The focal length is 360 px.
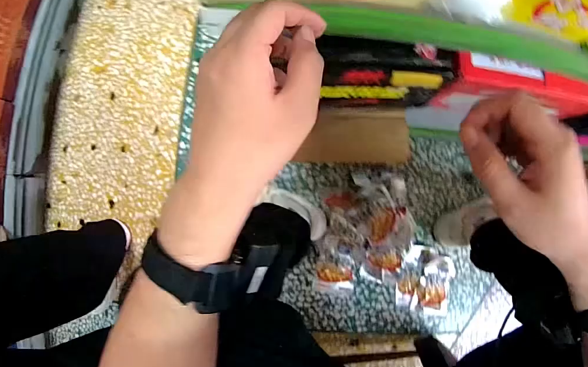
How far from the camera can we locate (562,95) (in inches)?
14.73

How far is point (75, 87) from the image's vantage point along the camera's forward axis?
769mm

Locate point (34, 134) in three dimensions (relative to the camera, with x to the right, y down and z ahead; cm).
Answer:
(-60.5, -11.8, 67.1)

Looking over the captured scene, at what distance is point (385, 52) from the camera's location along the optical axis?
0.378 meters

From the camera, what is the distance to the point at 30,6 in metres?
0.600

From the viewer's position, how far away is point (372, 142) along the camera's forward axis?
2.452 feet

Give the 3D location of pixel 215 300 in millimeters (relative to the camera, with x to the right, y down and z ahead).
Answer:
(-52, 76, 224)

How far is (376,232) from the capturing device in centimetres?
67.4

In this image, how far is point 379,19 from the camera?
356mm

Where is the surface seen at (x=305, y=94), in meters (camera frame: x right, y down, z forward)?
(0.006, -0.052, 0.204)

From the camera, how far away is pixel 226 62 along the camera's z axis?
0.183m

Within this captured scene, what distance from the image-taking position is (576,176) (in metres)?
0.167
